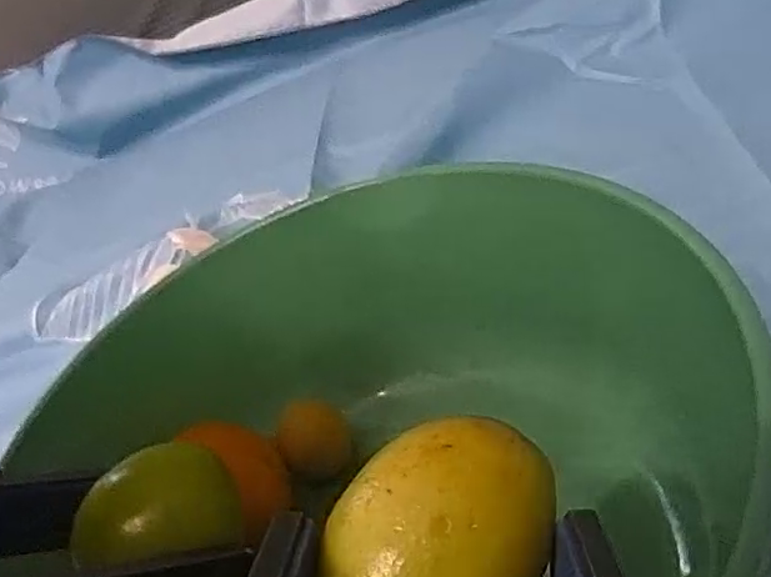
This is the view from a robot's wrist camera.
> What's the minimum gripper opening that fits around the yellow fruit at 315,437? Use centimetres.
Best guess: 2.6 cm.
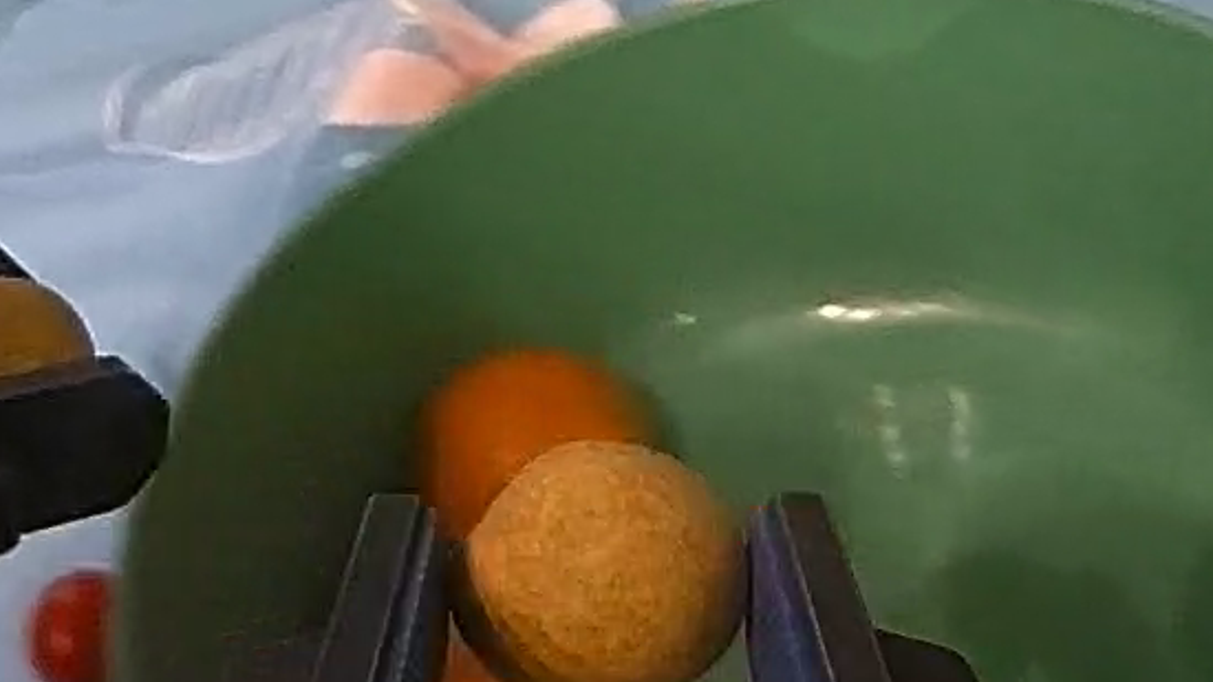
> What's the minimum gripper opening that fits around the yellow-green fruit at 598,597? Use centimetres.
Best guess: 2.4 cm.
